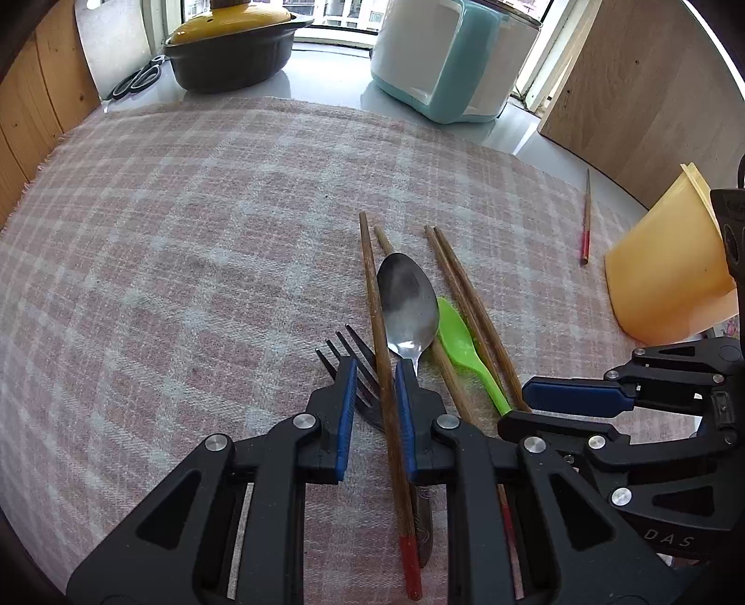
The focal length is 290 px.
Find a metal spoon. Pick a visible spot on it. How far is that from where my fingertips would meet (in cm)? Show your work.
Where the fingertips would meet: at (373, 368), depth ≈ 13.1 cm
Metal spoon: at (407, 292), depth ≈ 14.5 cm
Ahead = object depth − fingertip depth = 14.5 − 13.1 = 1.4 cm
Right of the fingertips ≈ 1.7 cm
Down from the fingertips ≈ -3.5 cm
Total distance = √(ahead² + right² + down²) = √(1.4² + 1.7² + (-3.5)²) = 4.1 cm
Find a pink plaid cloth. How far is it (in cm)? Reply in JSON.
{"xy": [179, 257], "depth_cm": 14.2}
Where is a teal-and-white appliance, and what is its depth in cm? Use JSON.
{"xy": [451, 59], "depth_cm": 16.1}
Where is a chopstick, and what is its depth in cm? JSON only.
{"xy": [402, 500], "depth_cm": 11.0}
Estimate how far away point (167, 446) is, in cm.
9.9
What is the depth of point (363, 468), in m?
0.116
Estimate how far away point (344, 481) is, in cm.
11.2
